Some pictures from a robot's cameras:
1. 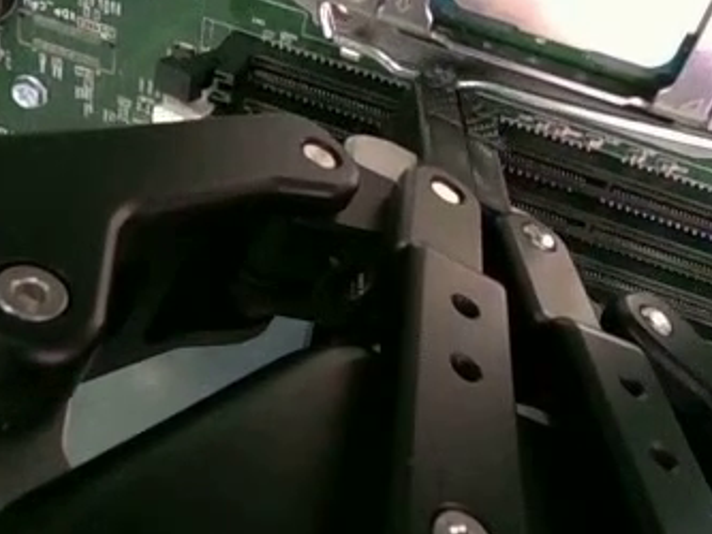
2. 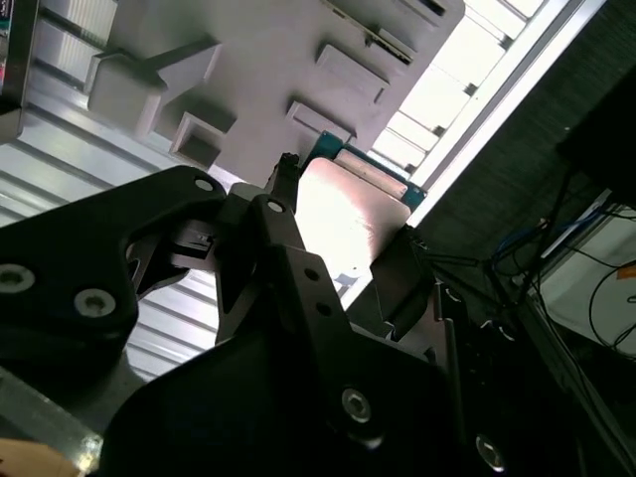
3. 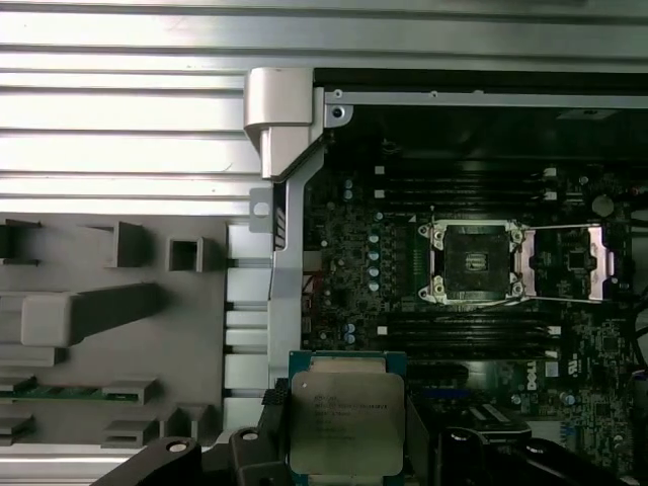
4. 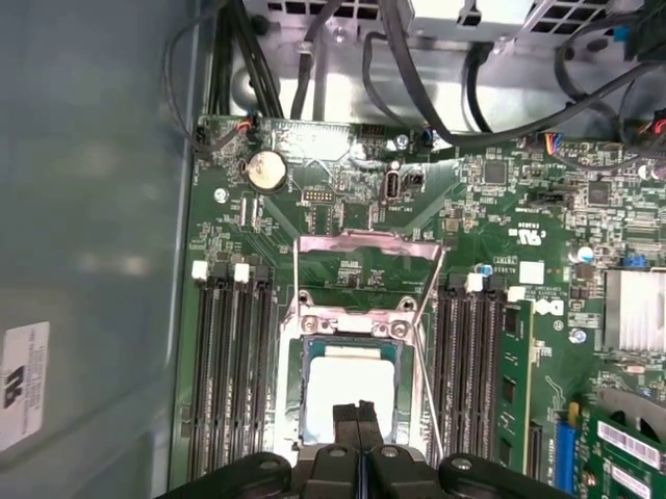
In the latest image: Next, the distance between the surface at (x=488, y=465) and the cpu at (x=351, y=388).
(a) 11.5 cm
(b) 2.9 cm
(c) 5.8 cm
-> a
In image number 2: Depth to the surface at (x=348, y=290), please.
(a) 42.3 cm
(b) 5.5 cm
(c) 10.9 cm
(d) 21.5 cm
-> a
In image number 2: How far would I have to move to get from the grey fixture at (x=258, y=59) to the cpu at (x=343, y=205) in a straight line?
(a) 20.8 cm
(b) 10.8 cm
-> a
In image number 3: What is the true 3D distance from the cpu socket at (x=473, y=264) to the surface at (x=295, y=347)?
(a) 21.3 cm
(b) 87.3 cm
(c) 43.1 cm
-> a
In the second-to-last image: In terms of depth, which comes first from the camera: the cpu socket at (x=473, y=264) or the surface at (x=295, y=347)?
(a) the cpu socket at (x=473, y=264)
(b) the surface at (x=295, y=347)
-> b
